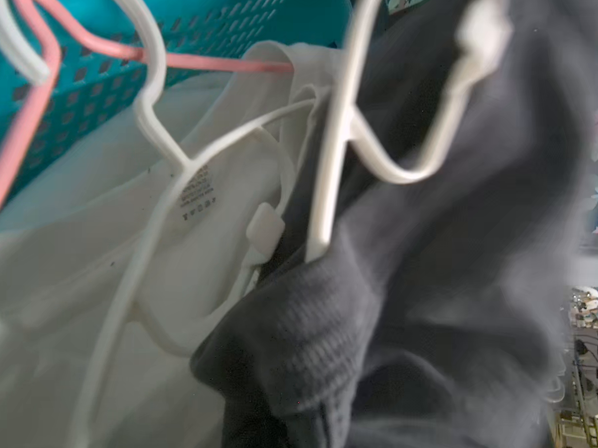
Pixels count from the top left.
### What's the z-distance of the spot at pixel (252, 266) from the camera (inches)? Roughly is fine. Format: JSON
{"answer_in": 4}

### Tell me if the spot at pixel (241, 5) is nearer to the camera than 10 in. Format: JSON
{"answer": true}

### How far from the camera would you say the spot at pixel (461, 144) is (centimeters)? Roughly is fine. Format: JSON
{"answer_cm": 9}

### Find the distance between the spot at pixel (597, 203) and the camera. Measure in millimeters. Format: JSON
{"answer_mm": 652}

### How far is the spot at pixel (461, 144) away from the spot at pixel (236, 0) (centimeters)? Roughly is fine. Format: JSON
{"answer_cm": 14}

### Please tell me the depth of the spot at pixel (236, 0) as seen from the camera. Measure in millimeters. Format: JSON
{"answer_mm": 171}

